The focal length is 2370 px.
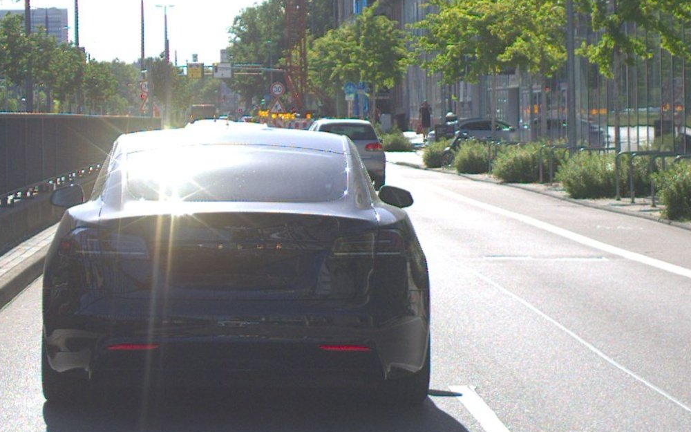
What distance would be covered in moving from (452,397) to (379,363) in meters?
1.69

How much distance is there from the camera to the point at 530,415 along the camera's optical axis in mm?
11944

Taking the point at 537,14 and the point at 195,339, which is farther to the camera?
the point at 537,14

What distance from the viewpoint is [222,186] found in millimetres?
11118

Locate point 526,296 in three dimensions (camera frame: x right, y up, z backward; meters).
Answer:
(1.48, -0.66, -19.45)

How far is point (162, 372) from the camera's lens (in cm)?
1086

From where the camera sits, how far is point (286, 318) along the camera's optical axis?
1087 centimetres

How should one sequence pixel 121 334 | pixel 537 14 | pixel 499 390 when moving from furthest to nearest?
pixel 537 14 → pixel 499 390 → pixel 121 334

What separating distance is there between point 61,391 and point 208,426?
751mm

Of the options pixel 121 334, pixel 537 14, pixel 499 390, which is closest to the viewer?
pixel 121 334

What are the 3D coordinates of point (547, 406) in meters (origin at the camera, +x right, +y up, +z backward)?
(1.05, -0.98, -12.35)

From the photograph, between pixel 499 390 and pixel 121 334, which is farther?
pixel 499 390

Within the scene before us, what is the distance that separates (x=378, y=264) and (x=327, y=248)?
0.85ft

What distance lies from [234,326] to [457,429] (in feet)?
4.86

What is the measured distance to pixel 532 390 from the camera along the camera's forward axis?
1305 cm

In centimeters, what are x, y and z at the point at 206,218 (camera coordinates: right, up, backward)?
(-65, -1, -1108)

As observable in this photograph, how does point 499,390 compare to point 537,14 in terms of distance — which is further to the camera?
point 537,14

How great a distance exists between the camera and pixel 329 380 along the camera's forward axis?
35.8 feet

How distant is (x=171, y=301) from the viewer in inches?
425

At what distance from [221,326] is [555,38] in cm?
4414

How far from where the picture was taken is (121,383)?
11.0 meters

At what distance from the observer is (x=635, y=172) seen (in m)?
44.4

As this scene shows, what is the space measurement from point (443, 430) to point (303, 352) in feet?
2.78
